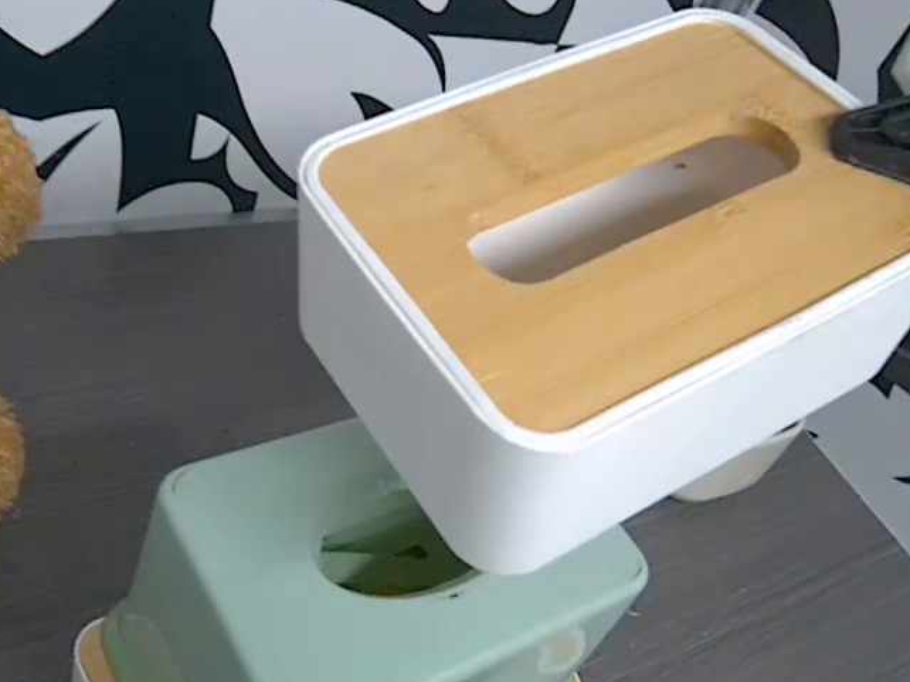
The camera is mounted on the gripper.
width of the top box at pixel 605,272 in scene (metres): 0.165
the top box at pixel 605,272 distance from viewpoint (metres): 0.255
